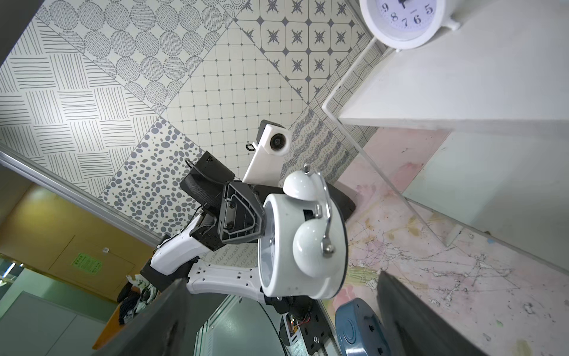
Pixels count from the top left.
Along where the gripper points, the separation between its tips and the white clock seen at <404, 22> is 7.3 in.
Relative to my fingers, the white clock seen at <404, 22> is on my right.
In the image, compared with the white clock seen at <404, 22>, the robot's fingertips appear lower.
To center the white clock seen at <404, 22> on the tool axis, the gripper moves 4.9 in right and 5.0 in up.
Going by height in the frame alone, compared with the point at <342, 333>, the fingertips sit higher.
